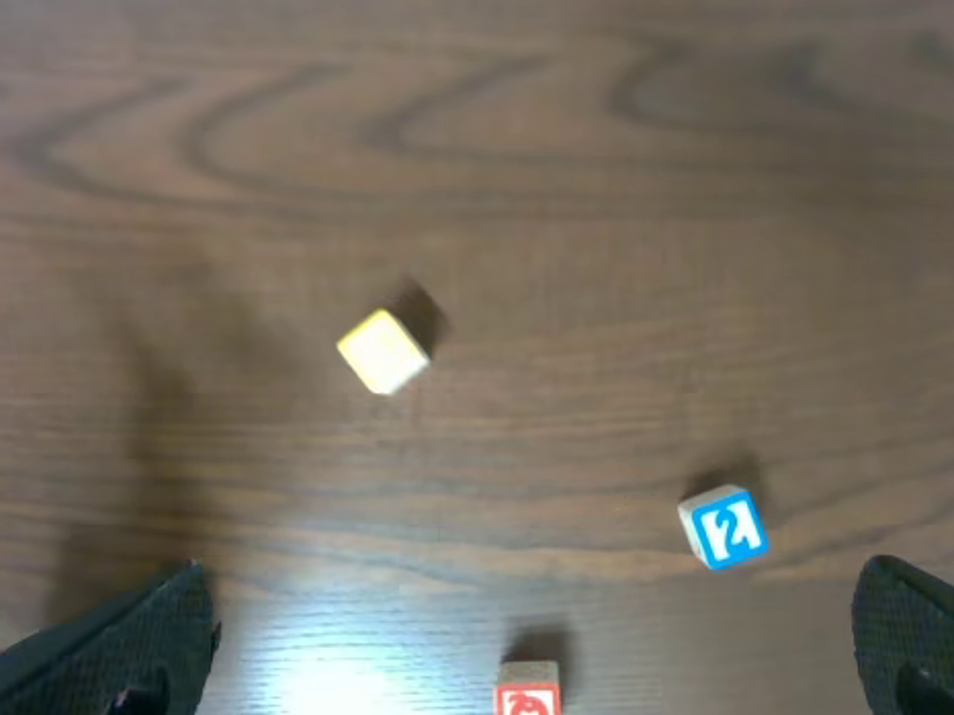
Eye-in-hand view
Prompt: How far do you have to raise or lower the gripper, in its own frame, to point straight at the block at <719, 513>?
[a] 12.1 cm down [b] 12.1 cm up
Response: [a] 12.1 cm down

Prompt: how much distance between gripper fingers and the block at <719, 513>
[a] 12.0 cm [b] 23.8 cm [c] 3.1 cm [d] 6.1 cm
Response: [b] 23.8 cm

